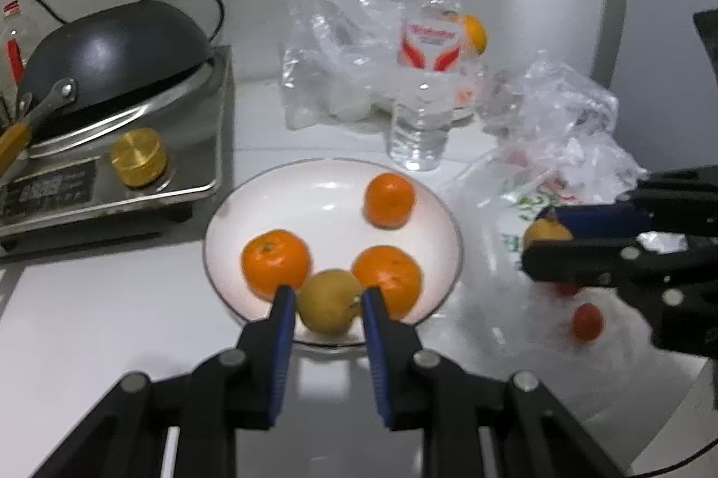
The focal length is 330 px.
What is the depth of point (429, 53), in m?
0.26
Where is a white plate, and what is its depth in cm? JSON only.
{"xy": [315, 198], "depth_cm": 28.0}
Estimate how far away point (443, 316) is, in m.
0.20
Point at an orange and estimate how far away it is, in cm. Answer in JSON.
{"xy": [276, 258], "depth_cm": 18.8}
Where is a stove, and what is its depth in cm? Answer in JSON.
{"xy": [64, 198], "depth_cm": 19.3}
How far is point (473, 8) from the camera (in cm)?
54.8
